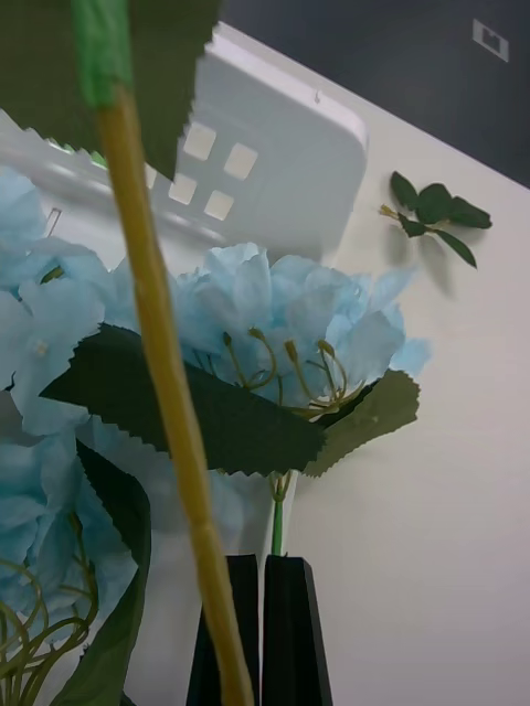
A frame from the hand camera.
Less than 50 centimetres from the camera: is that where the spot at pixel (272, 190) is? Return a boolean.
True
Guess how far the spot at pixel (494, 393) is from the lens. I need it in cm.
37.9 centimetres.
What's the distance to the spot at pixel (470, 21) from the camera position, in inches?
77.8 inches.
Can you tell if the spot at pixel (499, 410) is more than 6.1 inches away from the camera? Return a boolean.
True
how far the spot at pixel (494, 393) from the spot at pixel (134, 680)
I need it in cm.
34.0 centimetres.
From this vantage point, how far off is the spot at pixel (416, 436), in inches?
13.2 inches.
